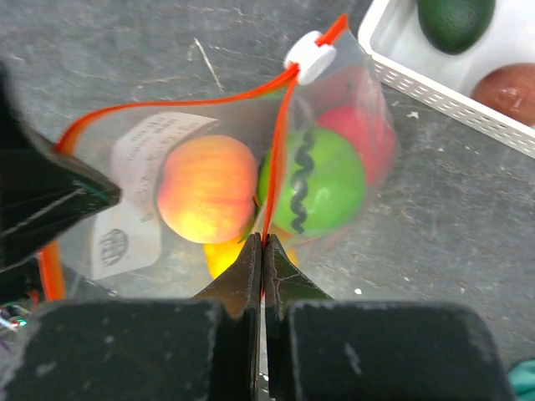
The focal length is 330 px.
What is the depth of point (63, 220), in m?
0.18
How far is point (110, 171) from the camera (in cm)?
20.0
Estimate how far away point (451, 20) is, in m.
0.28
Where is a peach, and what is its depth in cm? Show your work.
Pixel: (206, 190)
Edge pixels: (159, 189), (255, 189)
Span in pixels = 255 − 159 = 96 px
True span ≈ 6.6 cm
Depth = focal length × true span / span in pixels = 330 × 6.6 / 96 = 22.7 cm
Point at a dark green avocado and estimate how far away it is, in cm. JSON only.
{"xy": [452, 24], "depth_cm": 28.1}
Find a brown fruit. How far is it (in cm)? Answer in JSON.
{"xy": [506, 89], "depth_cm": 27.7}
